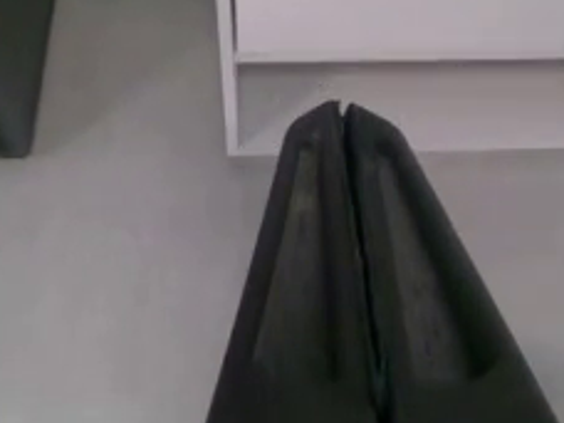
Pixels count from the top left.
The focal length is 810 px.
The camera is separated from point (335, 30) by 624 mm.
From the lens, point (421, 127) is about 756 mm away.
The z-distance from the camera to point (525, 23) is 625 mm.
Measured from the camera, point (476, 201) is 762 mm away.
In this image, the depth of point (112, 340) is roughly 695 mm.
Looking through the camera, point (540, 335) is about 705 mm away.
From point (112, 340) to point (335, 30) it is 319 mm.
